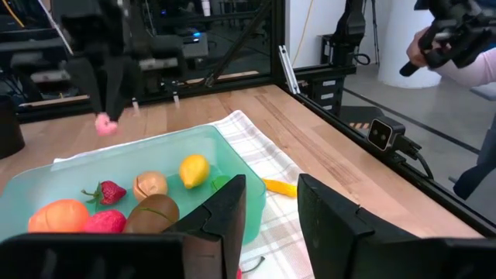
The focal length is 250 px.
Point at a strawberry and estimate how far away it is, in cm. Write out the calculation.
Position in the image: (109, 193)
Endpoints: (87, 201), (121, 187)
Size in the image = sqrt((121 - 87)^2 + (201 - 187)^2) = 37 px
Physical size: about 4.7 cm
Depth = focal length * physical size / size in the image = 250 * 4.7 / 37 = 31.8 cm
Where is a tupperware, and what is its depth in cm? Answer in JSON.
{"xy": [54, 182], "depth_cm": 32.0}
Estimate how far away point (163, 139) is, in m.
0.376
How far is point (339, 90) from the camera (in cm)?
85.0
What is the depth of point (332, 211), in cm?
7.0
